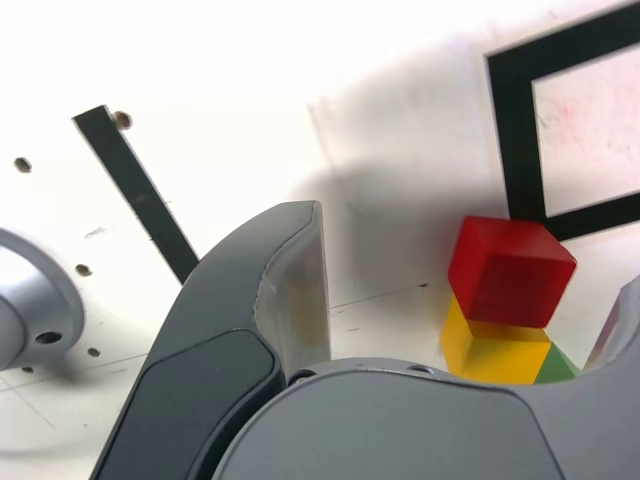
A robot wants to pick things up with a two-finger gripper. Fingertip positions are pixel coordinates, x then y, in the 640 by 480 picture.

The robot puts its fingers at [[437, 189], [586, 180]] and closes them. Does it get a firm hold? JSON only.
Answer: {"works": false, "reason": "misses"}

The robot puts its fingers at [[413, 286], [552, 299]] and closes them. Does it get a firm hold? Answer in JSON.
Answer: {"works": false, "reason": "blocked"}

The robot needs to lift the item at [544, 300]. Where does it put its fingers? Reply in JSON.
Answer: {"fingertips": [[429, 229], [578, 247]]}

